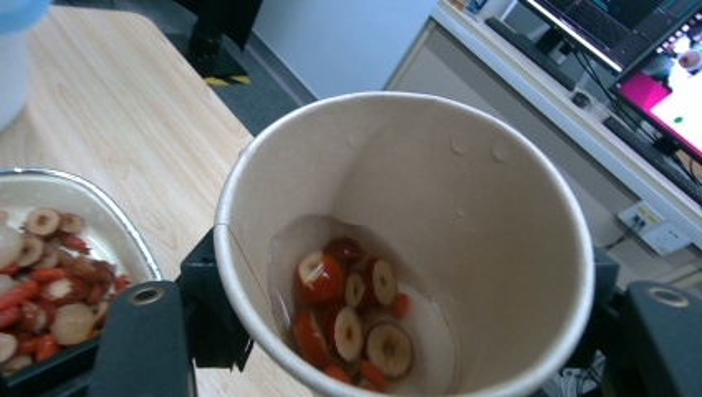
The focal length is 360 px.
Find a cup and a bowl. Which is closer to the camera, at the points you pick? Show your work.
Cup: at (464, 176), depth ~ 10.2 cm
Bowl: at (125, 240), depth ~ 21.8 cm
Comparison: 10.2 < 21.8
Closer to the camera: cup
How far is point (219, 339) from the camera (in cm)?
7.6
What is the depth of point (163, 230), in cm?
36.7
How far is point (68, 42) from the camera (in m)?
0.471
